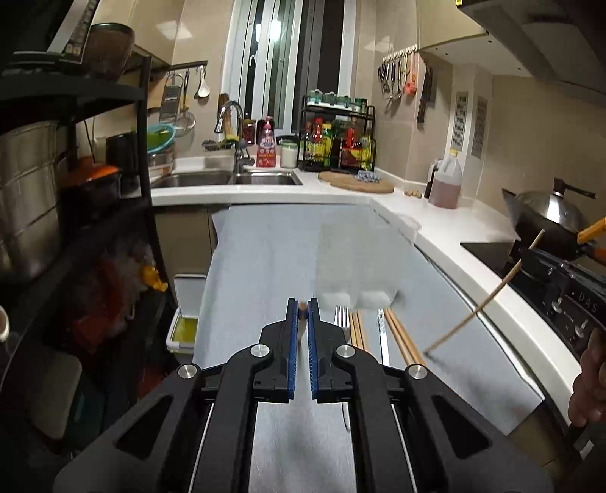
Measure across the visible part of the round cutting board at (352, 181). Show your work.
Actual size: about 33.4 cm
Opposite edges: (318, 177), (394, 188)
Apparent size = sqrt((394 - 318)^2 + (188 - 177)^2) = 77 px
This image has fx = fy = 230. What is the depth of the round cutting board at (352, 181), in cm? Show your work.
Depth = focal length * actual size / apparent size = 230 * 33.4 / 77 = 99.8 cm
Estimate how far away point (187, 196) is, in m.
0.717
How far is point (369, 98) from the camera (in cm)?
115.8
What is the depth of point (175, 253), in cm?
81.0
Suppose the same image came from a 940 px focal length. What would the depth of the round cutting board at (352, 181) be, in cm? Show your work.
Depth = focal length * actual size / apparent size = 940 * 33.4 / 77 = 407.7 cm
